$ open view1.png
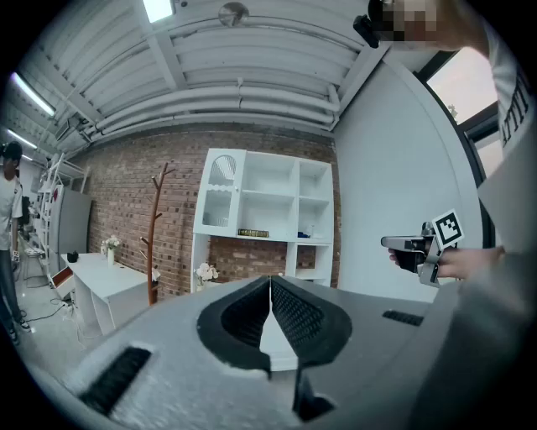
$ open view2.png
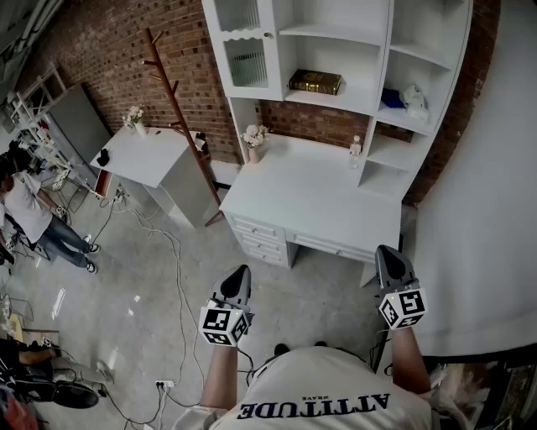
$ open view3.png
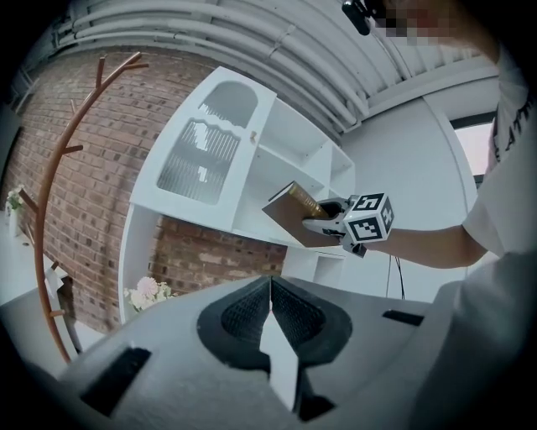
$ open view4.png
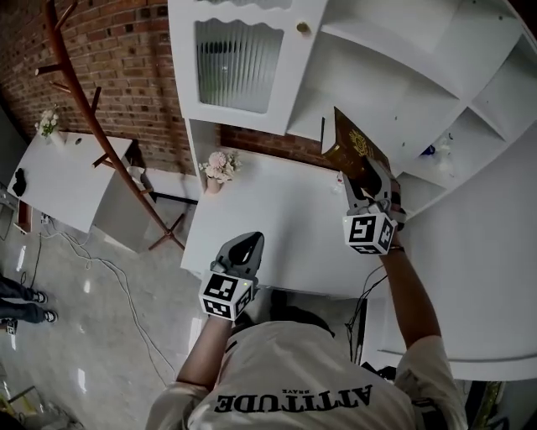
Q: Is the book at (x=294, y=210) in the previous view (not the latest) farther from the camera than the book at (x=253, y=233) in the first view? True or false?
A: false
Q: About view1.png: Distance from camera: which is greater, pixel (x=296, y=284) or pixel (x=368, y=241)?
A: pixel (x=368, y=241)
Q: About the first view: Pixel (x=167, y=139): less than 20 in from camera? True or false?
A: false
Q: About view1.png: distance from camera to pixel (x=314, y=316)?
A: 2.3 in
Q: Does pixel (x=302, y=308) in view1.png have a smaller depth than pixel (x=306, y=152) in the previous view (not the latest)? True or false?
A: true
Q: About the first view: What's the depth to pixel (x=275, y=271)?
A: 43.6 in
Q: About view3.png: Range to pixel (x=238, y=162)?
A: 14.8 in
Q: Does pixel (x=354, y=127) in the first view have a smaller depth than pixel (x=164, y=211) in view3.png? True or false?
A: false
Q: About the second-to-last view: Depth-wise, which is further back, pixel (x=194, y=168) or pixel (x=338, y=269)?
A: pixel (x=338, y=269)
